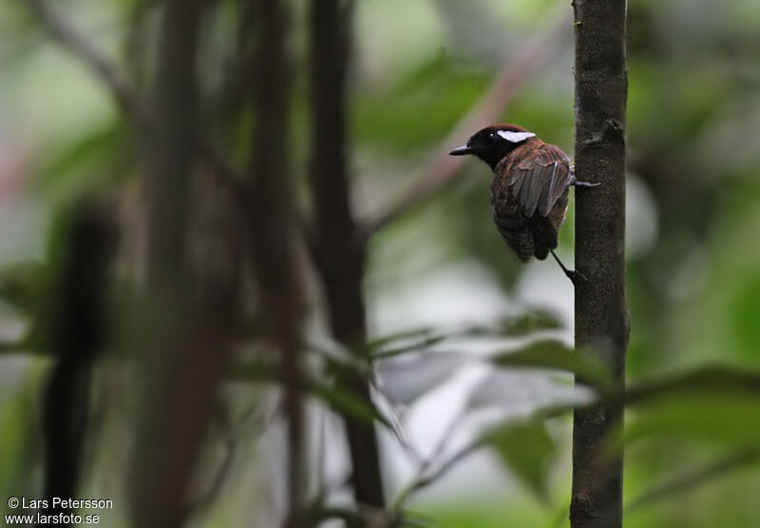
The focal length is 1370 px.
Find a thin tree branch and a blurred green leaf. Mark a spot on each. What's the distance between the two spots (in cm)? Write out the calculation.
Thin tree branch: at (471, 122), depth ≈ 100.1 cm
Blurred green leaf: at (467, 331), depth ≈ 71.6 cm
Gap in the image plane ≈ 14.0 cm
Depth gap = 100.1 − 71.6 = 28.5 cm
Distance = √(gap in the image plane² + depth gap²) = √(14.0² + 28.5²) = 31.8 cm
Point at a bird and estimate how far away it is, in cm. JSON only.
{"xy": [525, 188], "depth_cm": 90.3}
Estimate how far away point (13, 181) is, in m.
0.88
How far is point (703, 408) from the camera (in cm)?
57.9
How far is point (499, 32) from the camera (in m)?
1.20
